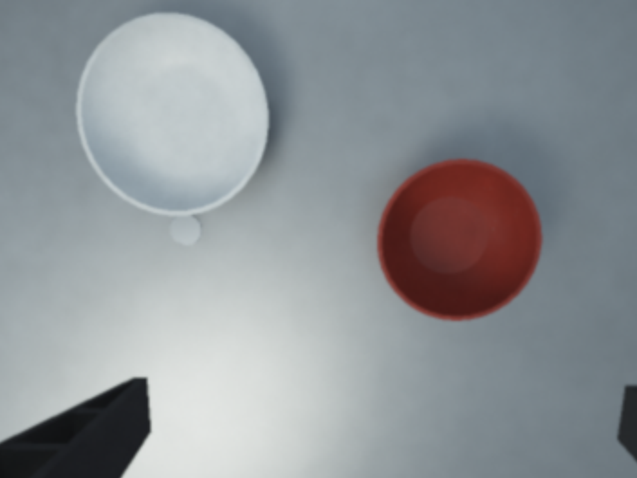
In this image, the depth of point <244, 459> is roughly 38.5 cm.
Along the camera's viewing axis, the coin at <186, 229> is 36.6 cm out.
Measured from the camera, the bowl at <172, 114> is 35.6 cm away.
